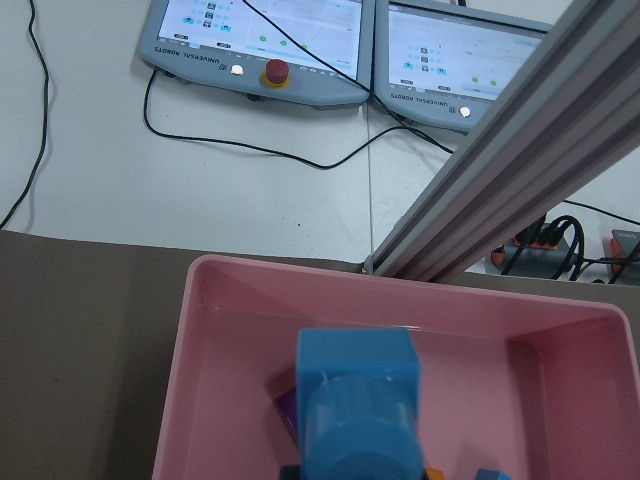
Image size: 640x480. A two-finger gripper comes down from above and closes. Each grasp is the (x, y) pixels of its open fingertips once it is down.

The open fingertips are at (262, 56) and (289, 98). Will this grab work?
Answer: Yes

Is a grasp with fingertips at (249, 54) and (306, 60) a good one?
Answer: No

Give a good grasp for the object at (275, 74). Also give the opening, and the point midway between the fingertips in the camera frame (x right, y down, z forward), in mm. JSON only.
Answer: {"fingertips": [[257, 73], [296, 80]], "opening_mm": 50, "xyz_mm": [-56, -212, 594]}

